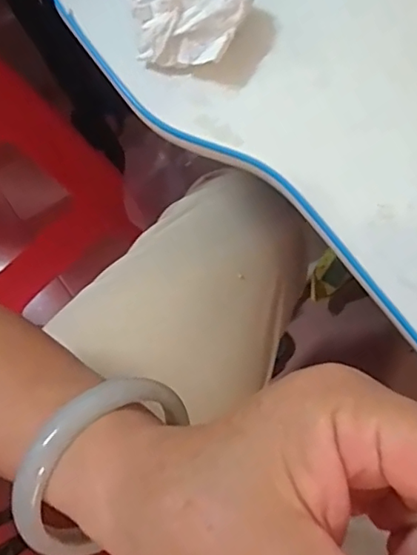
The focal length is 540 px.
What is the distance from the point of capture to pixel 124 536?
6.42 inches

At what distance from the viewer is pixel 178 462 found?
15.8 centimetres

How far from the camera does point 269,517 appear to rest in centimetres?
13.9

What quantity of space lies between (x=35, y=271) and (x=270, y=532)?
769mm

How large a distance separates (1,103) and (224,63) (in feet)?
1.10

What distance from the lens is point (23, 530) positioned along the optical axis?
20.1cm

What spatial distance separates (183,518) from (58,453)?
6.5 centimetres

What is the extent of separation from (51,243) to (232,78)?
0.59m

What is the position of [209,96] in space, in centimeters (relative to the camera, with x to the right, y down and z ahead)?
(0.2, -11.2, 32.8)

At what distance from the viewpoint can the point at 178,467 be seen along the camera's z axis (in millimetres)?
157

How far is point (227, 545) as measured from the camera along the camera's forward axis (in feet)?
0.46

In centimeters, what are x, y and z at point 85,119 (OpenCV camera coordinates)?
(-19.5, -25.9, 89.7)

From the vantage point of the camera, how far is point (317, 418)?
5.62 inches

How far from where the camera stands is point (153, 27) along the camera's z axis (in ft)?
1.04

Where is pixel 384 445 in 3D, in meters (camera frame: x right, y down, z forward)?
(0.045, 0.043, 0.136)

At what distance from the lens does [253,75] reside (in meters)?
0.33

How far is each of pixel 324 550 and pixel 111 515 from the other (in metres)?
0.07

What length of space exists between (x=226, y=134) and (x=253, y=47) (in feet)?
0.20
